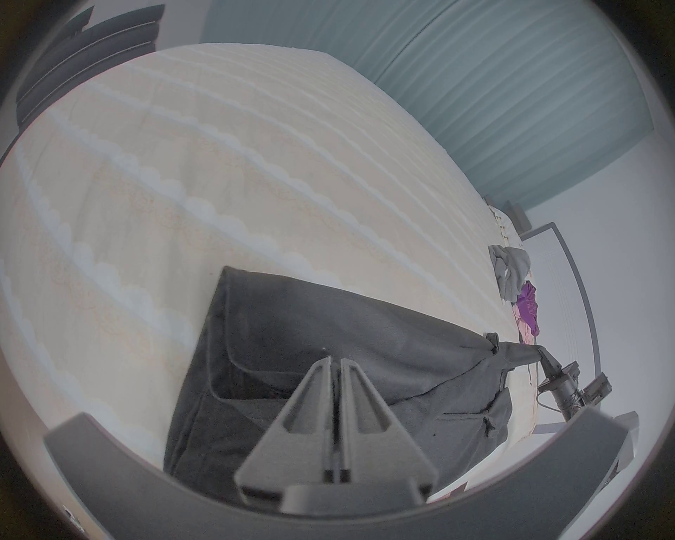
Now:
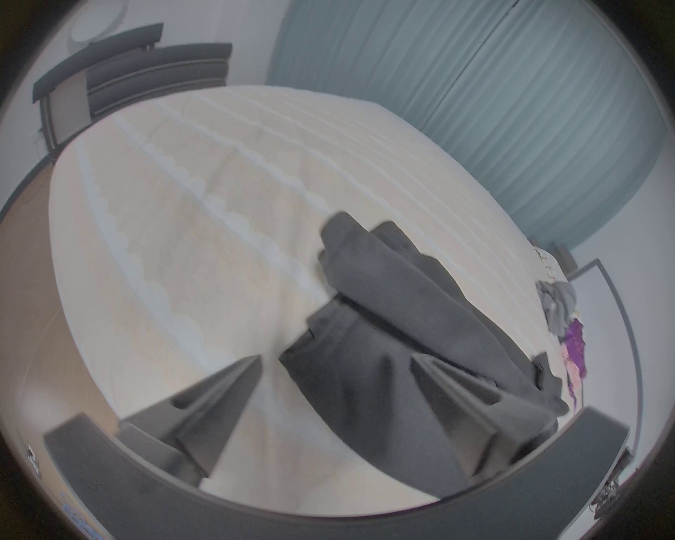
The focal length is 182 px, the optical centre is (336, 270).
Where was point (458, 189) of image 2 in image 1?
[411, 151]
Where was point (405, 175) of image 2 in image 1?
[341, 140]
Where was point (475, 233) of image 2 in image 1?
[426, 205]
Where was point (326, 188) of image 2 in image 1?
[216, 184]
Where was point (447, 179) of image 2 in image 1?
[398, 139]
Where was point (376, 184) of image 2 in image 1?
[294, 160]
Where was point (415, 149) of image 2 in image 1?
[361, 104]
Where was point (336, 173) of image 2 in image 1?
[236, 156]
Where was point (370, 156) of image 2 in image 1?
[294, 119]
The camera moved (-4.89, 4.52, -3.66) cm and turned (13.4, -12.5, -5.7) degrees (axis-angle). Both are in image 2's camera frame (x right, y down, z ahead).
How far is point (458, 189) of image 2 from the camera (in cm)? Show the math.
Same point in image 1: (411, 151)
Lens distortion: too large to triangulate
Estimated depth ≈ 44.3 cm
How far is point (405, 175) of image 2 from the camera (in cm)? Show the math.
Same point in image 1: (341, 140)
Lens distortion: too large to triangulate
Estimated depth ≈ 30.3 cm
